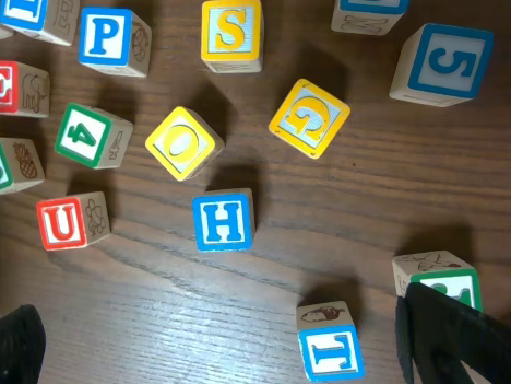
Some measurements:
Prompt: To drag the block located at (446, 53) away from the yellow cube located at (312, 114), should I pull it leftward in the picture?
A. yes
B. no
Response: B

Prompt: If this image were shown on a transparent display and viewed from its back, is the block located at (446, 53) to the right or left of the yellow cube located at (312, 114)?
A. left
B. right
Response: A

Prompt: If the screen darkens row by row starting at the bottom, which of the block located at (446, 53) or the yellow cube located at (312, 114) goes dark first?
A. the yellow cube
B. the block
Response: A

